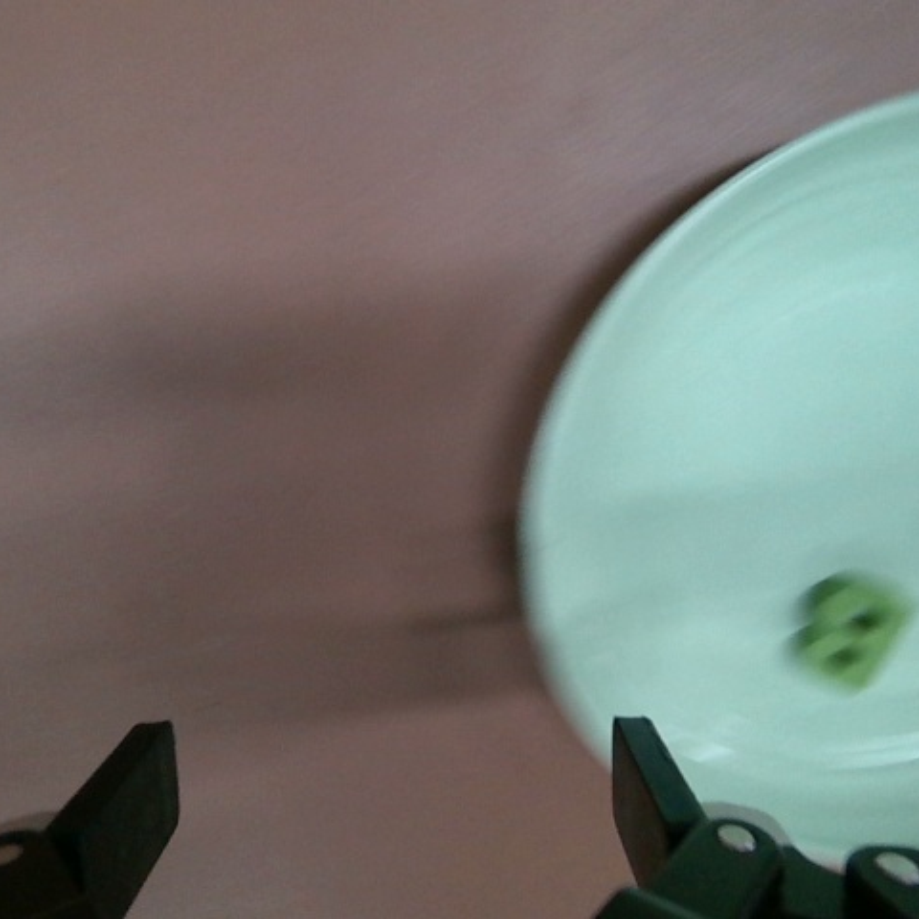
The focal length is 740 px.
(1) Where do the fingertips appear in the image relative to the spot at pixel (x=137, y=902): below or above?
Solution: above
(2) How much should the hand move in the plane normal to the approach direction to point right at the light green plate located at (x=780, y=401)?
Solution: right 3.9in, up 2.8in
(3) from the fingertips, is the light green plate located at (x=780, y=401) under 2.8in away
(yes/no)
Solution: no
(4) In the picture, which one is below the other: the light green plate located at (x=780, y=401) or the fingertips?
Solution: the fingertips
